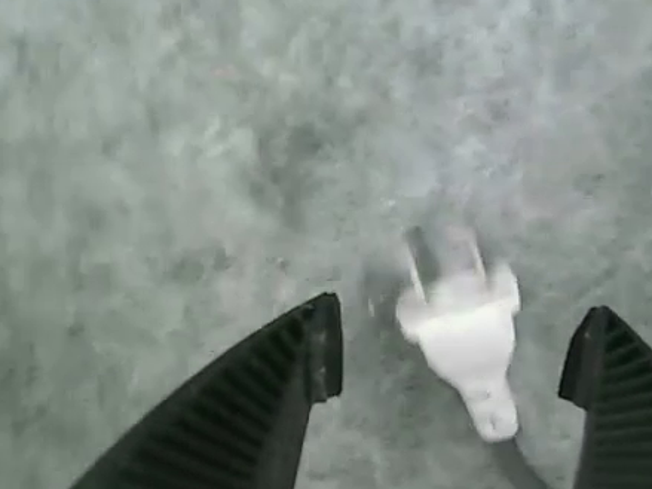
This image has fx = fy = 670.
Between point x=323, y=348 and point x=158, y=277, the one more in the foreground is point x=323, y=348.
From the viewpoint of this photo, point x=631, y=78 is 11.7 cm away.
In this photo, of point x=150, y=483 and point x=331, y=98, the one closer to the camera is point x=150, y=483.
Measured from the camera, point x=288, y=217 is 13.3 cm away.
The 3D distance between point x=331, y=98 and point x=288, y=217 comes to 2.6 cm.
From the lens, point x=369, y=170 is about 12.8 cm away.
The straight-line distance between point x=631, y=78 and point x=150, y=483 is 10.2 cm.
